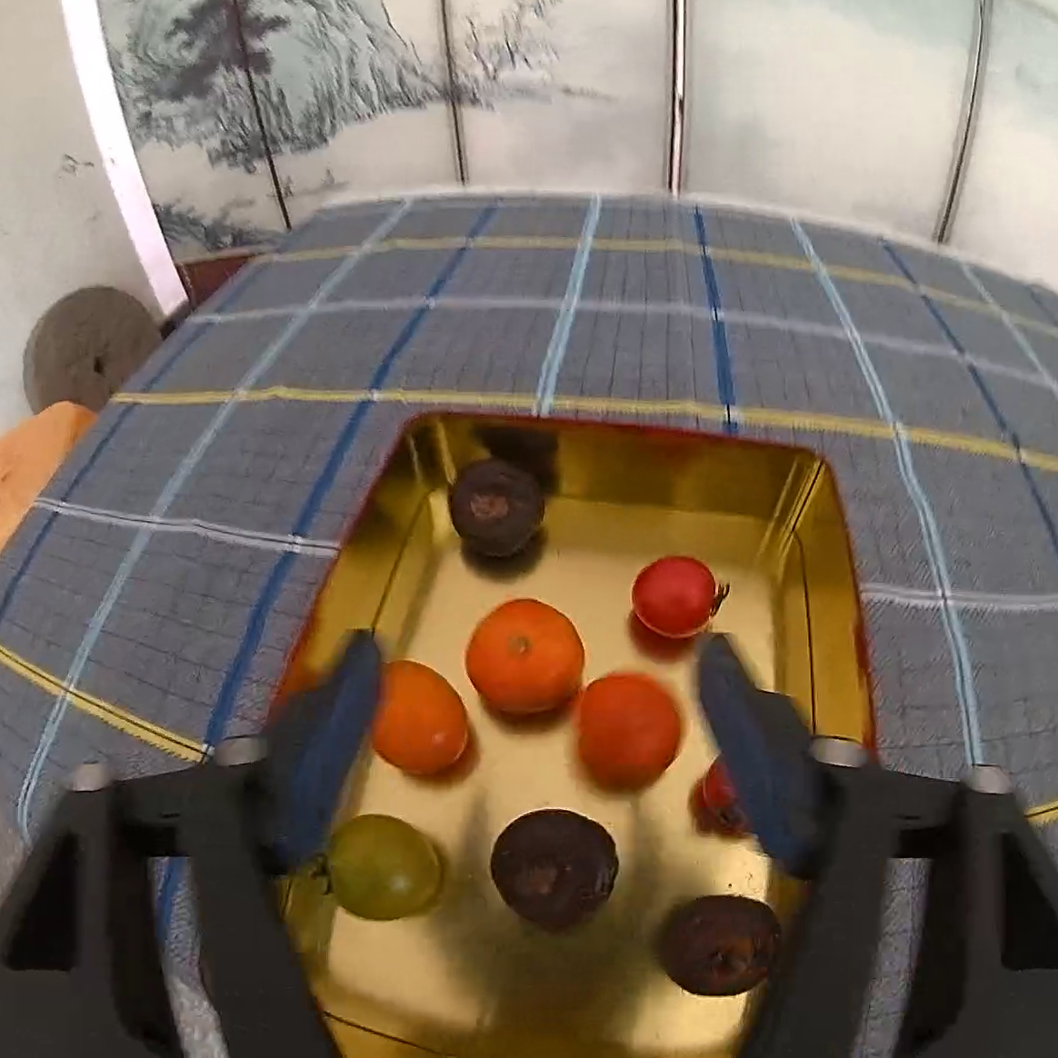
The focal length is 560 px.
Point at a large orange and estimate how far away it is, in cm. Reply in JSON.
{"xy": [526, 653], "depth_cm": 17.8}
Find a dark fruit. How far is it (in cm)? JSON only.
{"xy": [552, 867], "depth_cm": 13.3}
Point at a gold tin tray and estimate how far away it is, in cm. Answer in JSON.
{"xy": [617, 485], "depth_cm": 24.6}
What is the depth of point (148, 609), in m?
0.23
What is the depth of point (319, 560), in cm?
24.4
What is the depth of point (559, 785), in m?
0.17
